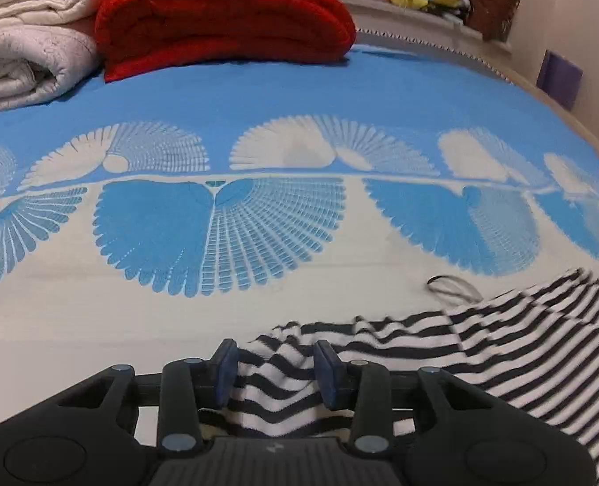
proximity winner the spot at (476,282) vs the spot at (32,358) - the spot at (32,358)
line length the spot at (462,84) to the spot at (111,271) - 94 centimeters
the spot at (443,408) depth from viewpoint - 7 centimeters
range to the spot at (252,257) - 28 centimeters
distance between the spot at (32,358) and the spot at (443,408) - 28 centimeters
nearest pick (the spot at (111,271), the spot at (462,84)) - the spot at (111,271)
